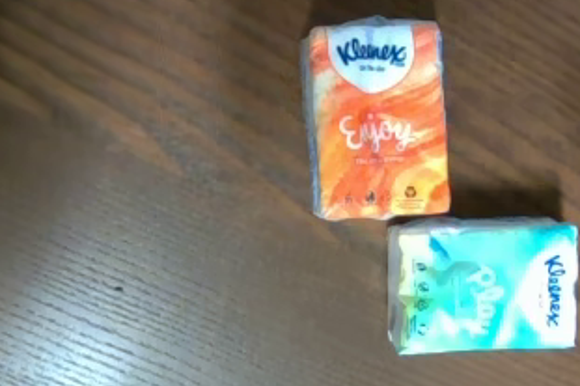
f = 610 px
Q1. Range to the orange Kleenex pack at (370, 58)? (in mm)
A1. approx. 229 millimetres

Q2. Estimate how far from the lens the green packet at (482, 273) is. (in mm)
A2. approx. 237 millimetres

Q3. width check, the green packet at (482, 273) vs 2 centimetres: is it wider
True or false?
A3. true

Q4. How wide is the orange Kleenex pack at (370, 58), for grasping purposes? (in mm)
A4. approx. 54 millimetres

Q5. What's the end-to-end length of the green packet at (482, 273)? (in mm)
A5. approx. 74 millimetres

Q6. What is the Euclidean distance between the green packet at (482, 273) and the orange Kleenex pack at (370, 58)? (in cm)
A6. approx. 9.4 centimetres

